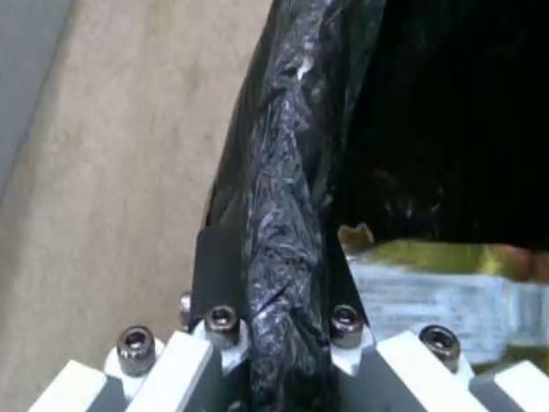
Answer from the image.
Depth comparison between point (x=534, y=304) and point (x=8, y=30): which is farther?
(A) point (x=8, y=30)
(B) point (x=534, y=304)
(A) point (x=8, y=30)
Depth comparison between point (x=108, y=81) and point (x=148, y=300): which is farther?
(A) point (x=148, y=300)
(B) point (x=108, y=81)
(B) point (x=108, y=81)
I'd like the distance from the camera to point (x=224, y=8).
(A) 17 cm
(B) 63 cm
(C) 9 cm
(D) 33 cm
(B) 63 cm
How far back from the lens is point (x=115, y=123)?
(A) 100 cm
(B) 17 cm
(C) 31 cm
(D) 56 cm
(D) 56 cm
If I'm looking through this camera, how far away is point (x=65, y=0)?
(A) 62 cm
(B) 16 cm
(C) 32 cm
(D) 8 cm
(A) 62 cm
